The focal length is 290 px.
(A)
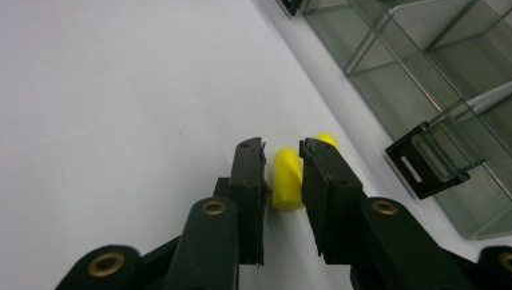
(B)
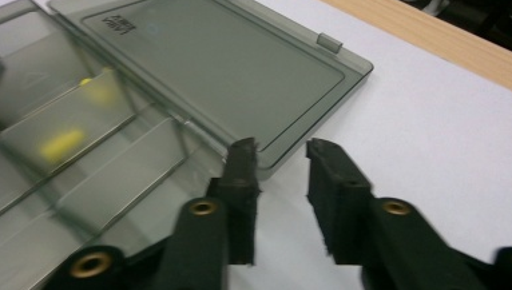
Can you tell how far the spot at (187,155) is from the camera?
The depth is 17.3 cm.
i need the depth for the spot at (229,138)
Depth: 18.0 cm.
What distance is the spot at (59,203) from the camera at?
The spot at (59,203) sits about 11.5 cm away.
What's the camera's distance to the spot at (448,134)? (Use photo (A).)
I'd say 10.7 cm.
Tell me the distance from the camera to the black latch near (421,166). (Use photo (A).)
Depth: 11.9 cm.
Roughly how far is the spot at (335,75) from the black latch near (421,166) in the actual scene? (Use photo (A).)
Straight line: 6.5 cm.
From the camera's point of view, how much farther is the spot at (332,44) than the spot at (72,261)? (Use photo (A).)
Roughly 6.2 cm farther from the camera.
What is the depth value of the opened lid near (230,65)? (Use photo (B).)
About 21.9 cm from the camera.
